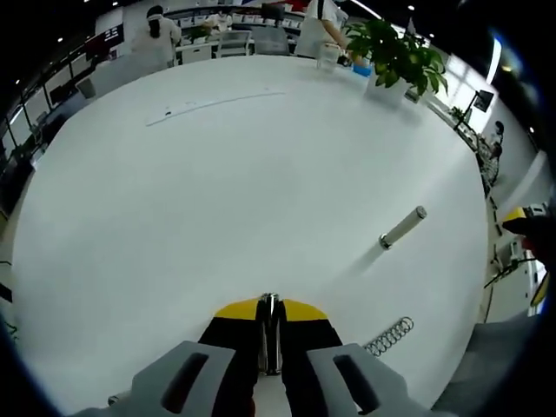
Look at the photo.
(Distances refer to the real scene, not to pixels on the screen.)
Question: Measure the straight-line distance from pixel (363,288) to pixel (396,252). A rough figure will do.
Answer: Approximately 6 centimeters.

Question: At what distance from the camera does pixel (201,97) appear? A rough figure will do.
Answer: Approximately 29 centimeters.

Question: From the viewpoint of this shot, is pixel (333,192) under 10 centimeters away? Reply YES or NO.
Answer: NO.

Question: Range to pixel (370,316)? A rough figure will do.
Answer: Approximately 12 centimeters.

Question: pixel (296,95) or pixel (396,252) nearer to camera
Answer: Pixel (396,252).

Question: Please verify whether the lens is less than 9 centimeters from pixel (262,228). Reply YES or NO.
Answer: NO.

